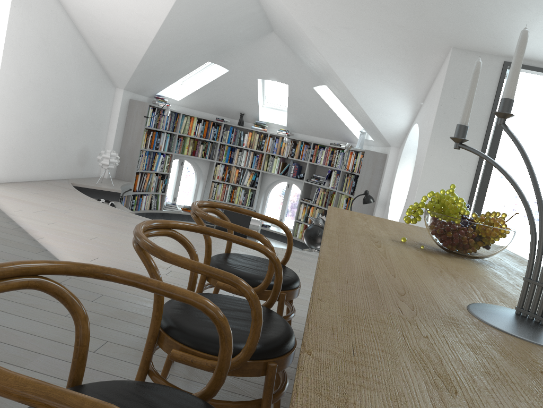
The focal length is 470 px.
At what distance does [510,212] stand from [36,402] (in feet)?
69.0

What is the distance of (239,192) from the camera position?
9525 mm

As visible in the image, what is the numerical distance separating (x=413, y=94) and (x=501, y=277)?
4.40 m

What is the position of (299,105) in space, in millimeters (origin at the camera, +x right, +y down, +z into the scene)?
(528, -1567, 8743)

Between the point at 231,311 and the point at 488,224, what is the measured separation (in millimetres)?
1069

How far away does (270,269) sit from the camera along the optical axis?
2.02 metres

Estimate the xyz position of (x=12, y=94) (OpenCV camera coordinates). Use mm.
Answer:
(-2935, -1081, 5326)

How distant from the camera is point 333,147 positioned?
9.03 meters

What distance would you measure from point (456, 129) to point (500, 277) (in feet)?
2.17

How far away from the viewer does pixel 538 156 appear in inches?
734

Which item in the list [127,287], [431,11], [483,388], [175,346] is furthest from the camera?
[431,11]

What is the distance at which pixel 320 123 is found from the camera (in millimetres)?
8895

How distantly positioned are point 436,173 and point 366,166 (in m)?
2.57

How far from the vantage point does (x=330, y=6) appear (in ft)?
15.3

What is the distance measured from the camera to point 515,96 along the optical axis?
19.2 metres

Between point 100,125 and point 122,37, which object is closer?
point 122,37

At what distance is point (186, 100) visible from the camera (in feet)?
29.1

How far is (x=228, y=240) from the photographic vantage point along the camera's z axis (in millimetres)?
1806

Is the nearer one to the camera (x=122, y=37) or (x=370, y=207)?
(x=122, y=37)

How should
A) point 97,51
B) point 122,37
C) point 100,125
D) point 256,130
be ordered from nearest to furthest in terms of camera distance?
point 122,37 → point 97,51 → point 100,125 → point 256,130

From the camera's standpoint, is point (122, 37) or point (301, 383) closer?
point (301, 383)

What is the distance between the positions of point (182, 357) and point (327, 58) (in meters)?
4.67

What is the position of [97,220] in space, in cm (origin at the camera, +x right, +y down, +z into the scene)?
(-173, 30, 466)
